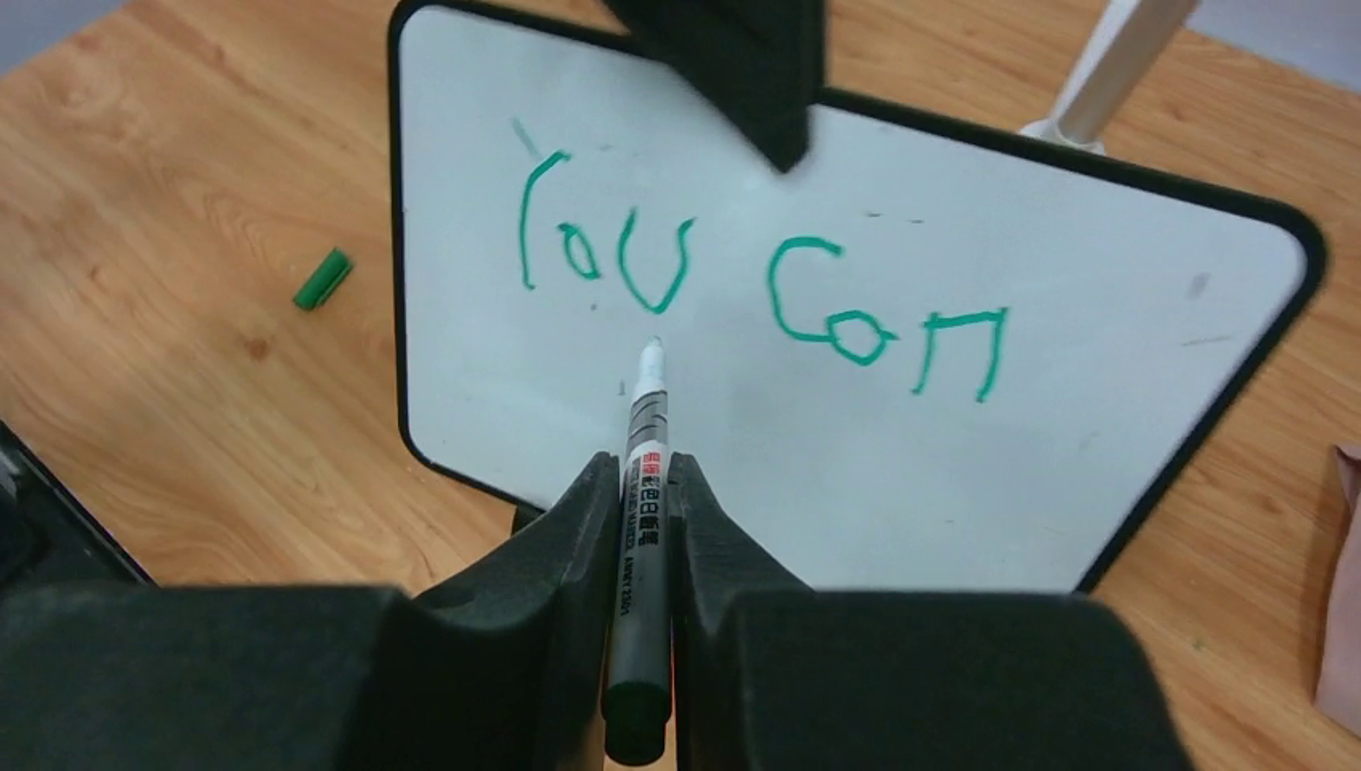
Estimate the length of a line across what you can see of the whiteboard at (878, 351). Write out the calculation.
Real size ≈ 29.5 cm
Opposite edges: (395, 229), (1206, 434)
Apparent size = √((1206 - 395)² + (434 - 229)²) = 837 px
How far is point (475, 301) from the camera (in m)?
0.280
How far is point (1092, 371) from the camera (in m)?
0.215
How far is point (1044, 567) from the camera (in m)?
0.255
